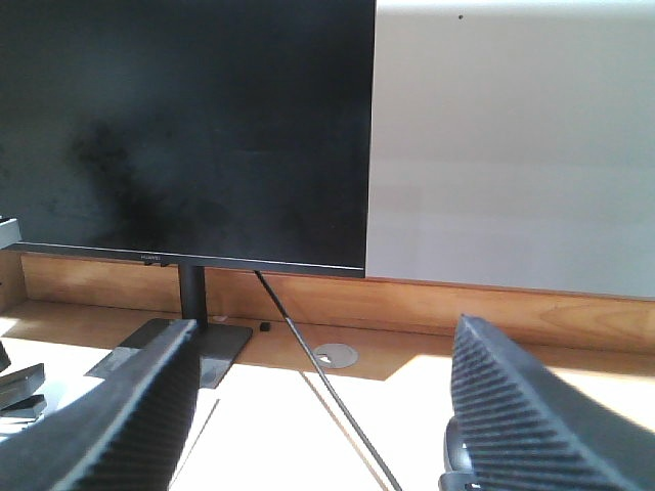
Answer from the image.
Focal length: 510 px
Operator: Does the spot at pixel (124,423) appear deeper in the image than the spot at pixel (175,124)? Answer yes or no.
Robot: no
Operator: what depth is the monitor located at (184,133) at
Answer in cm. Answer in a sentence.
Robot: In this image, the depth of the monitor located at (184,133) is roughly 60.0 centimeters.
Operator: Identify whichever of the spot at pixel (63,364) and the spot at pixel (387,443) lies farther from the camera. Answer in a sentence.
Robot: Of the pair the spot at pixel (63,364) and the spot at pixel (387,443), the one farther out is the spot at pixel (63,364).
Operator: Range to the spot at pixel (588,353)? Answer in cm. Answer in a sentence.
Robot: The camera is separated from the spot at pixel (588,353) by 76.1 centimeters.
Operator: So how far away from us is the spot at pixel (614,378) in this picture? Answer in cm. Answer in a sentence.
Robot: Looking through the camera, the spot at pixel (614,378) is about 69.3 centimeters away.
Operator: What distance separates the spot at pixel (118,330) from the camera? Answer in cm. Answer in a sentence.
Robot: The spot at pixel (118,330) is at a depth of 80.3 centimeters.
